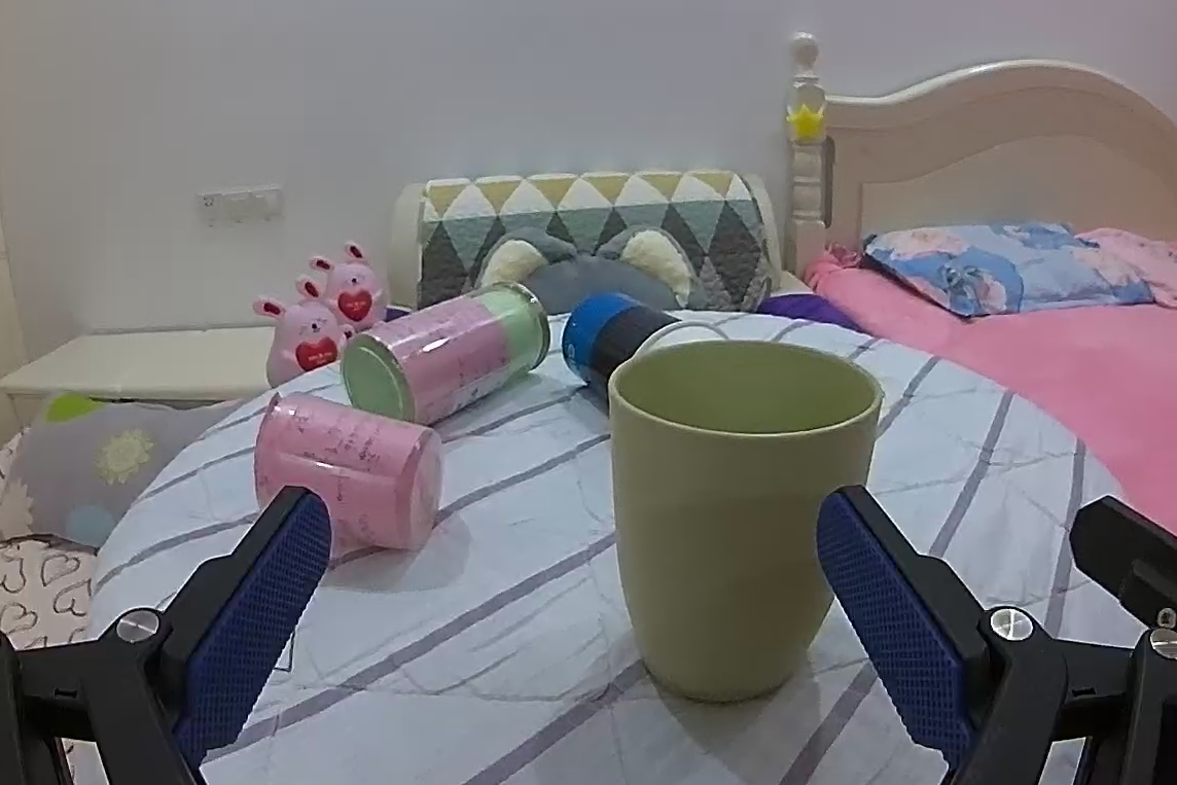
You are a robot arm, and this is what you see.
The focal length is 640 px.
* **the pink-and-green cup at (446, 358) depth:** 36.4 cm
* **the pink-and-green cup at (446, 358) real width:** 6.5 cm
* **depth to the green cup at (734, 523):** 14.6 cm
* **nearer of the striped round table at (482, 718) and the small pink cup at (348, 476):** The striped round table
